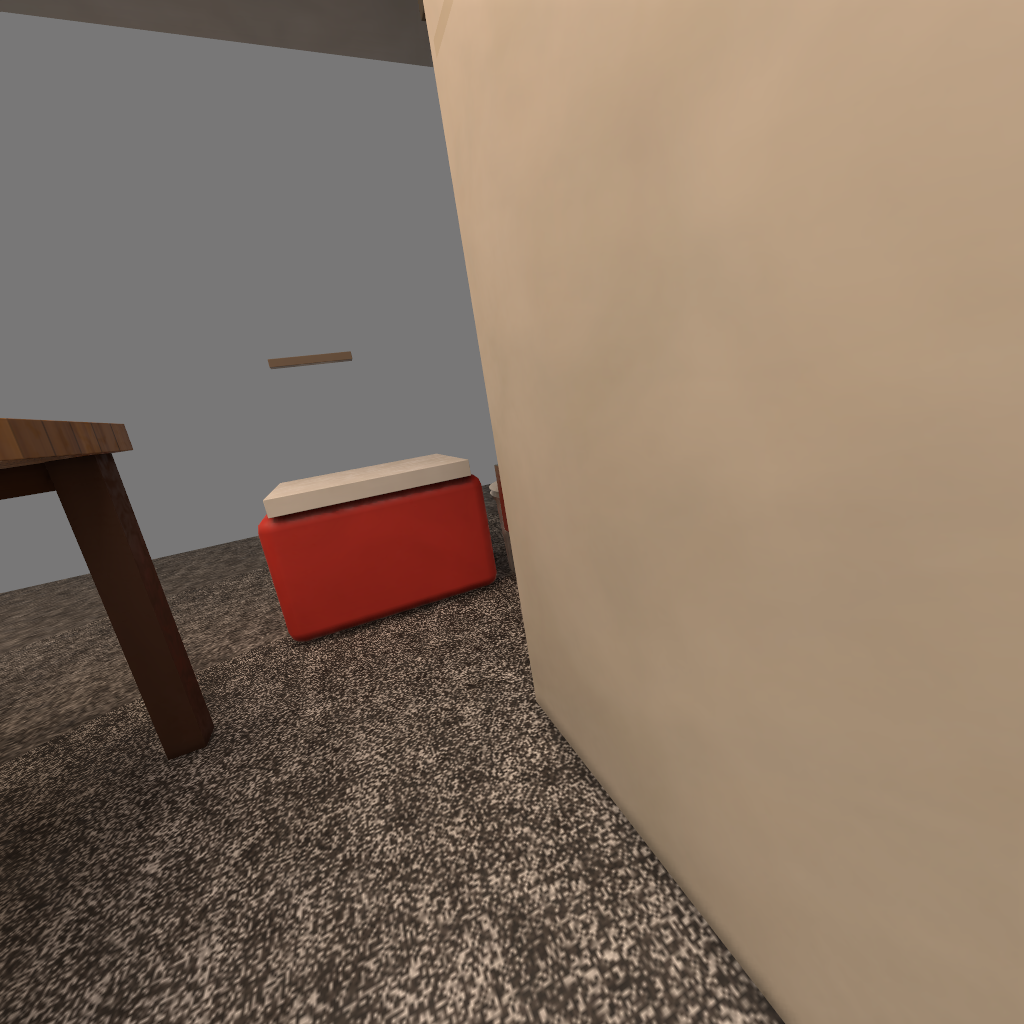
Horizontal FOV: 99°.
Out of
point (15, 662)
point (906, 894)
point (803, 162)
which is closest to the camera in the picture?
point (803, 162)

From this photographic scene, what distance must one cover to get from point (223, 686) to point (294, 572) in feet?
1.26

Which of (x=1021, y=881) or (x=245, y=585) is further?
(x=245, y=585)

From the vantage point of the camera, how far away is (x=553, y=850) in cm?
68.3

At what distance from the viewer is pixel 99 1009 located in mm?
572

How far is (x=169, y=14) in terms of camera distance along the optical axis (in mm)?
2012

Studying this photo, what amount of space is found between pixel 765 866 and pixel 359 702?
3.164ft

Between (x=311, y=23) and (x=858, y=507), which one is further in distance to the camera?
(x=311, y=23)

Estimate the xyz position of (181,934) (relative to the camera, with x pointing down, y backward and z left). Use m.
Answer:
(0.634, -0.647, 0.496)

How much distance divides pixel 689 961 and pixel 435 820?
0.43m

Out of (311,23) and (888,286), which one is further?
(311,23)

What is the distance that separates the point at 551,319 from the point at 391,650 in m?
1.14

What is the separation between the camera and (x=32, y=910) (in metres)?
0.72

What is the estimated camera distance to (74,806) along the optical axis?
3.048ft

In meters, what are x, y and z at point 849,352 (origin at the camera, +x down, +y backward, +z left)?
(-0.098, -0.264, -0.207)

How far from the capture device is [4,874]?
793mm

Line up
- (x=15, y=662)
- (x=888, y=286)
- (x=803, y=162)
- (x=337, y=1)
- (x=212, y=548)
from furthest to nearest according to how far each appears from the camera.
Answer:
(x=212, y=548) > (x=337, y=1) > (x=15, y=662) > (x=803, y=162) > (x=888, y=286)

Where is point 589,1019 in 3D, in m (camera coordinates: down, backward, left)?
(0.580, -0.492, -0.089)

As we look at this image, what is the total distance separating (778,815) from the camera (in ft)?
1.33

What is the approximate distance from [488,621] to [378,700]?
44.0 cm

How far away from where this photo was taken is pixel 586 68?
1.342 feet

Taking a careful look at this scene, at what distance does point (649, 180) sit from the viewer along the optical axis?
0.37 m

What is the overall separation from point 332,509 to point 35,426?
796mm
